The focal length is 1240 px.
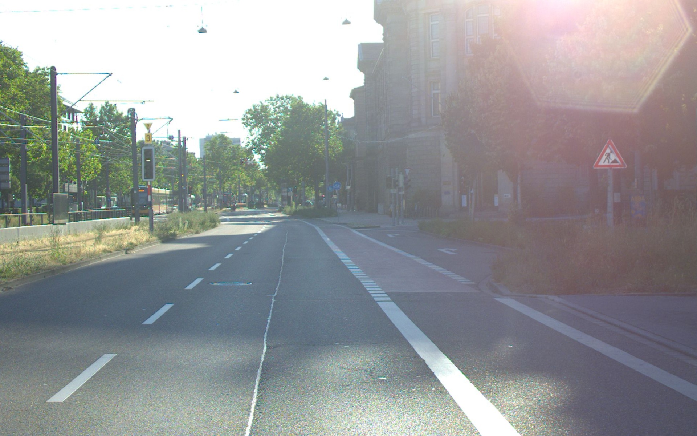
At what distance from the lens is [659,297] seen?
58.6ft

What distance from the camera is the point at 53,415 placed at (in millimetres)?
8864

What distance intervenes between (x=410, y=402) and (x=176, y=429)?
6.54 ft

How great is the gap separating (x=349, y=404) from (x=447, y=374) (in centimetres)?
186

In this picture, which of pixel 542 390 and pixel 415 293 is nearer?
pixel 542 390

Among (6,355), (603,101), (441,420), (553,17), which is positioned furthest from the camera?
(553,17)

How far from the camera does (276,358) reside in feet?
39.7

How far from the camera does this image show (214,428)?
8369 mm

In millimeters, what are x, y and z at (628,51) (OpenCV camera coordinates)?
(7310, -4167, 32205)

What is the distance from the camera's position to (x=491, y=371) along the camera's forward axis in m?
11.2

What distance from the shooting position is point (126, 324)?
1519 centimetres

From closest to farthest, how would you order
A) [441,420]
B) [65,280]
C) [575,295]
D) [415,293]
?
[441,420] → [575,295] → [415,293] → [65,280]

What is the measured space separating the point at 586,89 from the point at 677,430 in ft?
82.4

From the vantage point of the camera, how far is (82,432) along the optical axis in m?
8.21

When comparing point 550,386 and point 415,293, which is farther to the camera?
point 415,293

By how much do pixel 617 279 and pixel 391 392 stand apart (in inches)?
398

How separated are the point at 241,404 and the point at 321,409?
2.10 ft

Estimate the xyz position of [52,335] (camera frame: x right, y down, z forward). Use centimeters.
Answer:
(-328, 135, 1390)

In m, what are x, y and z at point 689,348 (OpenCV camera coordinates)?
(3.48, 1.36, 12.62)

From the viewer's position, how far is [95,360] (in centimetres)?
1178

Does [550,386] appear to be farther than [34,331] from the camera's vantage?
No

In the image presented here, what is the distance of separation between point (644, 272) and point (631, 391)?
10159 mm

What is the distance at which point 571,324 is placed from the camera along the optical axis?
15.2 metres
